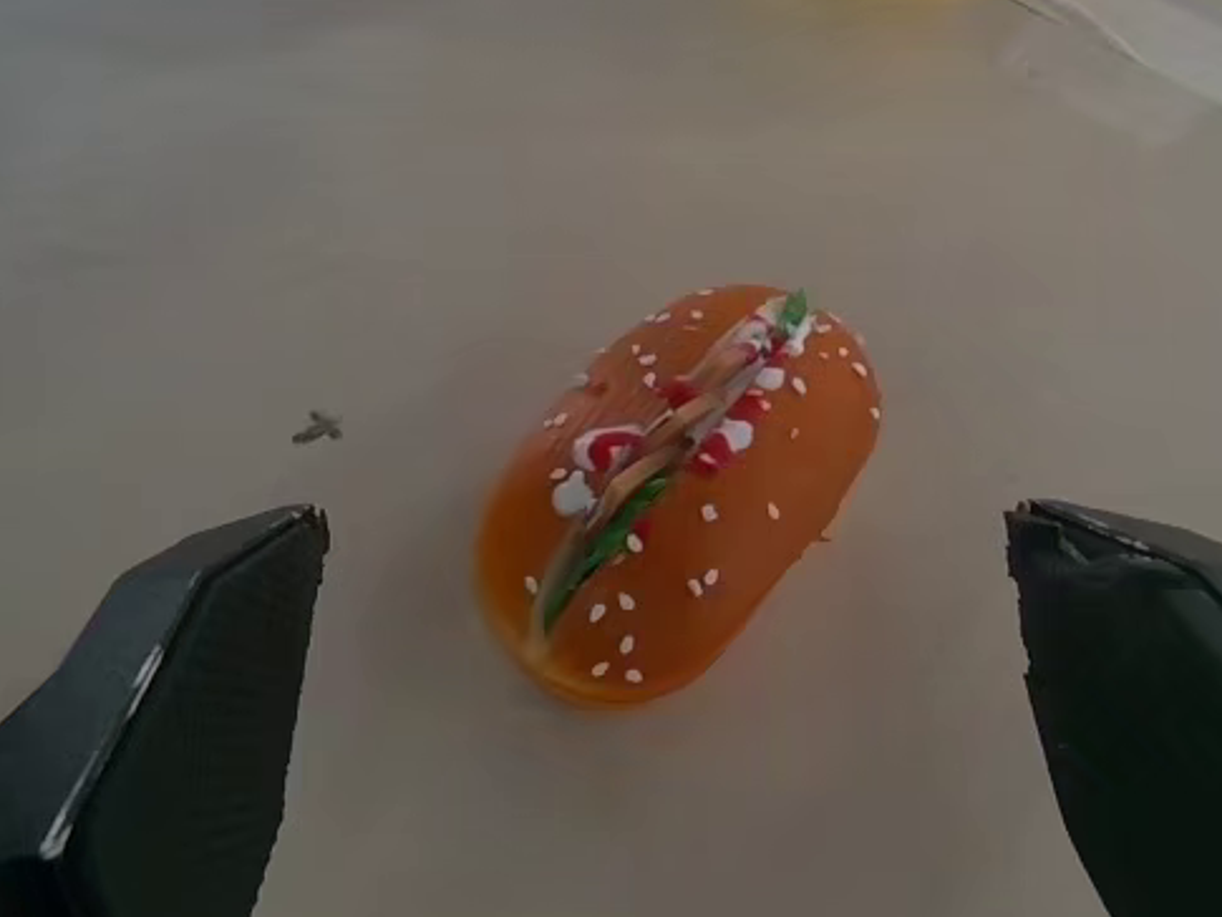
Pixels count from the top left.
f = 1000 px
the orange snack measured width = 43 millimetres
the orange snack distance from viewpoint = 137 millimetres
